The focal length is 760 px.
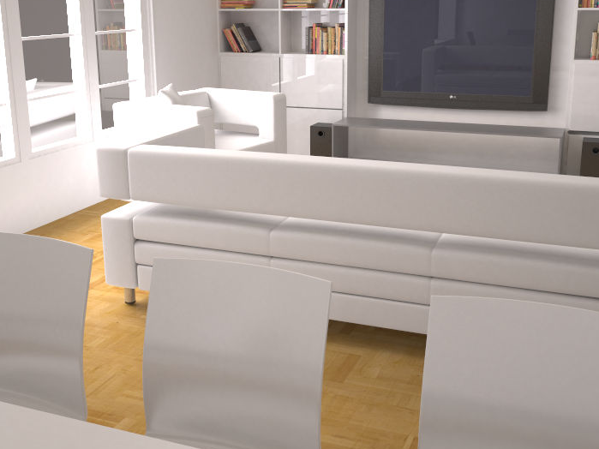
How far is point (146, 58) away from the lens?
6356 millimetres

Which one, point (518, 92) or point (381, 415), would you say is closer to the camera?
point (381, 415)

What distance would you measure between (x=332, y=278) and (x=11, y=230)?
105 inches

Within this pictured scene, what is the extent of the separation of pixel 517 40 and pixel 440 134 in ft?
3.64

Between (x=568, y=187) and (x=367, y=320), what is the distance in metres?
1.06

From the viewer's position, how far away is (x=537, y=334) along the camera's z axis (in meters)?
1.61

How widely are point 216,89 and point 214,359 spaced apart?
4.42 m

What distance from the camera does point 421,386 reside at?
10.4 ft

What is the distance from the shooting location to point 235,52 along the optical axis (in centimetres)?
749

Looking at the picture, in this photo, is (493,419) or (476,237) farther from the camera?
(476,237)

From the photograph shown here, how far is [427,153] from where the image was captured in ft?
24.0

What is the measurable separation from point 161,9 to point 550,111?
140 inches

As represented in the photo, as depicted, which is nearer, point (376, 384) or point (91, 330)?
point (376, 384)

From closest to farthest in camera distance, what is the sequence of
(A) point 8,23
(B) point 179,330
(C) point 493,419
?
(C) point 493,419 < (B) point 179,330 < (A) point 8,23

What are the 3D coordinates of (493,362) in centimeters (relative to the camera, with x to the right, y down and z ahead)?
(41, 29, 163)

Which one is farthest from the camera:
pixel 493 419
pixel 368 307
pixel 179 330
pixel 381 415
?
pixel 368 307

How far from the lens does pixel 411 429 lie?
9.38 feet

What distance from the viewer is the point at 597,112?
6.37 metres

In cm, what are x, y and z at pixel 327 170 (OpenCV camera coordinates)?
(12, -24, 329)

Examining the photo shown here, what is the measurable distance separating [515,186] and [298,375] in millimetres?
1586

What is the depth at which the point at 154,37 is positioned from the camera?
6359 millimetres

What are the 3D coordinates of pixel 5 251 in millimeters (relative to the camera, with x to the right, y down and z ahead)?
(-818, 75, 2116)

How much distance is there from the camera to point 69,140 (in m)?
5.62
